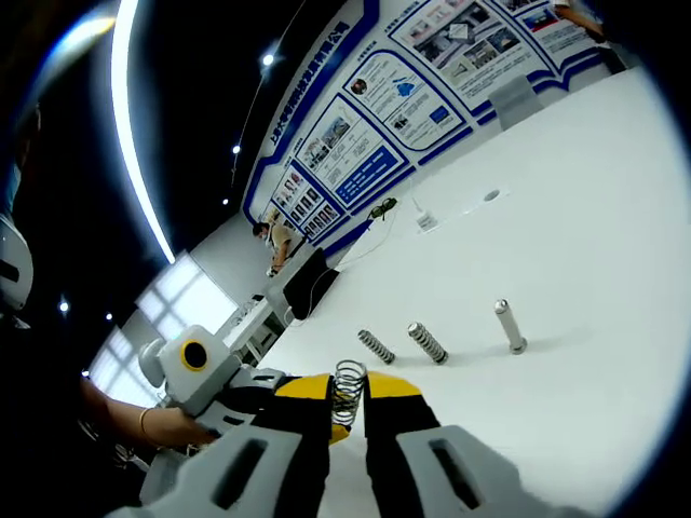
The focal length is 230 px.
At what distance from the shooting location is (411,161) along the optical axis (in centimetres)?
210.7

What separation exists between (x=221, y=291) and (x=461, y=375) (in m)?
4.769

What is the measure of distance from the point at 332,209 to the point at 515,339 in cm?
322.8

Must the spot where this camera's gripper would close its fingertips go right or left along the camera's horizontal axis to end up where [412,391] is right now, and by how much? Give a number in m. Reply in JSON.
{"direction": "right", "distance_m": 0.022}

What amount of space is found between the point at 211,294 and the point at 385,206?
4.209 metres

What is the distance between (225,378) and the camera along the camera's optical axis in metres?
0.168

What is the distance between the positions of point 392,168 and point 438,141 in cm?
62.7

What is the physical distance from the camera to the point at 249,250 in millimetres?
4687

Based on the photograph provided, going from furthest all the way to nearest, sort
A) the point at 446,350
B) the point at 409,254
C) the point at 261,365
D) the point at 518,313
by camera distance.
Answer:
the point at 261,365 → the point at 409,254 → the point at 446,350 → the point at 518,313

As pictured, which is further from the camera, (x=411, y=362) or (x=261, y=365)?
(x=261, y=365)

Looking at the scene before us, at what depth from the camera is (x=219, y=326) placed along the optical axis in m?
3.882

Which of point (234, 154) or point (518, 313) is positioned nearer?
point (518, 313)

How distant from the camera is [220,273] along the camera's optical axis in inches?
165.69

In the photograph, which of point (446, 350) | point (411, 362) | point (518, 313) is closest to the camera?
point (518, 313)

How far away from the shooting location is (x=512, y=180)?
1.165 ft

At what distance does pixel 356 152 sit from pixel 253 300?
2.579m

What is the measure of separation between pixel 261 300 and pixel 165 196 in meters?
2.295

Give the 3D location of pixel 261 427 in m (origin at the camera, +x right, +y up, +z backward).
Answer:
(-0.026, -0.049, -0.052)

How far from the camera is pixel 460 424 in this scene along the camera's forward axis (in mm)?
134

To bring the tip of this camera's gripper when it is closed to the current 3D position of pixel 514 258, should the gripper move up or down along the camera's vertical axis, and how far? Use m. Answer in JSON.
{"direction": "up", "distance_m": 0.072}

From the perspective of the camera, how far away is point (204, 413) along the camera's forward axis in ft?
0.427

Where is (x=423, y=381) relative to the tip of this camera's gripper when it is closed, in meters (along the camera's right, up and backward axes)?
(0.072, -0.056, -0.079)

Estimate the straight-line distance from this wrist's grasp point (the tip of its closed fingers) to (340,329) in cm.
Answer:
33.8

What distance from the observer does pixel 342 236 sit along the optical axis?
11.642ft

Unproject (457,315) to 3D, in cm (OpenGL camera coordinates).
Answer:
(12.7, -5.8, -24.3)

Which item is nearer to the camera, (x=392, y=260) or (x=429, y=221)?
(x=429, y=221)

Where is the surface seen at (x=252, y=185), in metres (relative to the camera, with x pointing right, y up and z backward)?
(-1.800, 1.511, -3.737)
